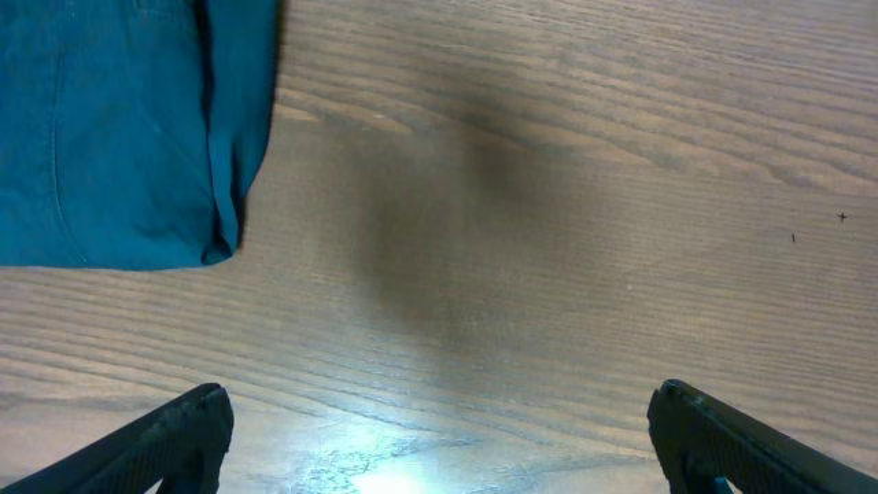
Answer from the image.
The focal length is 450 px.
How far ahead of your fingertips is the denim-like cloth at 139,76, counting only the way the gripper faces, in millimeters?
181
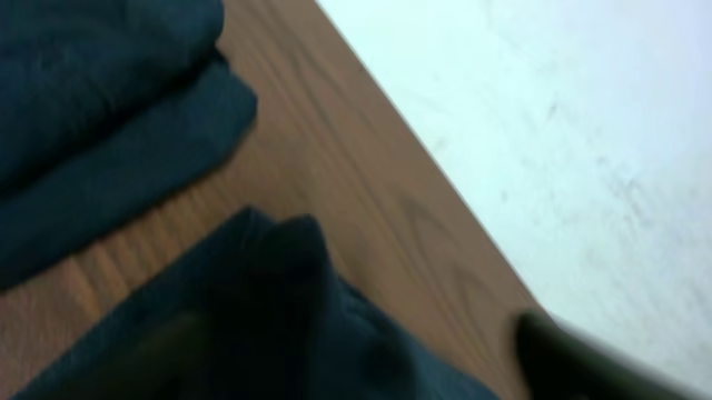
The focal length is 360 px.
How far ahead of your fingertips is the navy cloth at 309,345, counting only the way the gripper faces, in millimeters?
82
